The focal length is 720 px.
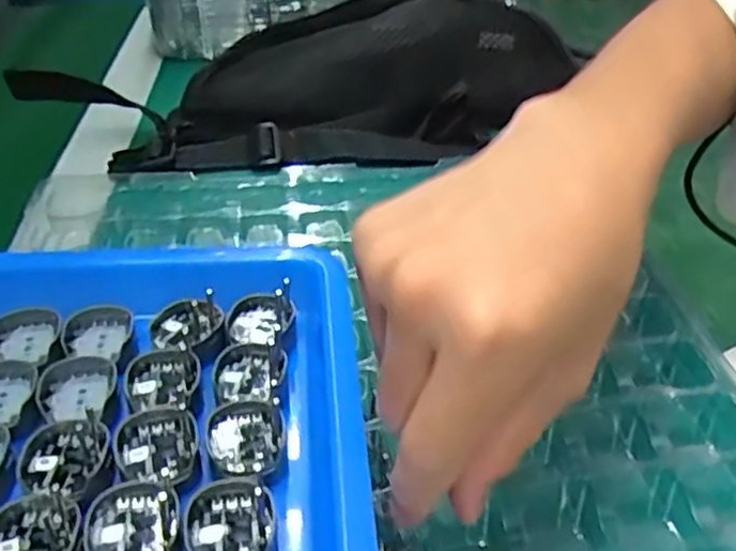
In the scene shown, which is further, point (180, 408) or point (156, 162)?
point (156, 162)

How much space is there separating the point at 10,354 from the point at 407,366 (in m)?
0.16

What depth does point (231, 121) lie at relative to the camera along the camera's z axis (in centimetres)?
49.1

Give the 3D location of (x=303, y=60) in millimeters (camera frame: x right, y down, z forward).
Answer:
(-45, -151, 506)

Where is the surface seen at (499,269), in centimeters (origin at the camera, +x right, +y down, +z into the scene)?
(3.3, -0.2, 17.8)

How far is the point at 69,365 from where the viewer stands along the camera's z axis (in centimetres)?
25.2

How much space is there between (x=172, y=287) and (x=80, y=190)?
13.0cm

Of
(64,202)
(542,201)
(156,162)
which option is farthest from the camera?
(156,162)

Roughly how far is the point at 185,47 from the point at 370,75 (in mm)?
218

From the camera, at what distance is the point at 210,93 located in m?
0.49

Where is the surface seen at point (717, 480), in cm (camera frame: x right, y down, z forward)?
(12.5, 7.3, 25.3)

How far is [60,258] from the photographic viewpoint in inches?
11.29

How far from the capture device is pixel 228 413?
235 millimetres

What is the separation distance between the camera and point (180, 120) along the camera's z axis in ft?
1.61

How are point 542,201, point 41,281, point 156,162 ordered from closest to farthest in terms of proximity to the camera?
point 542,201
point 41,281
point 156,162

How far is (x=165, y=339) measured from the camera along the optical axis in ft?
0.89

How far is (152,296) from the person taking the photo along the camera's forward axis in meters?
0.29

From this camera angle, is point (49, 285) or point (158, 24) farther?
point (158, 24)

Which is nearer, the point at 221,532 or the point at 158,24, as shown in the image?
the point at 221,532

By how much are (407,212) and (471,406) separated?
59 mm

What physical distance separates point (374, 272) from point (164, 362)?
0.10 meters

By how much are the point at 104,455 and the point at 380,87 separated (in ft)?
1.10

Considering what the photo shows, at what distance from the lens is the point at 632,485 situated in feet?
0.84
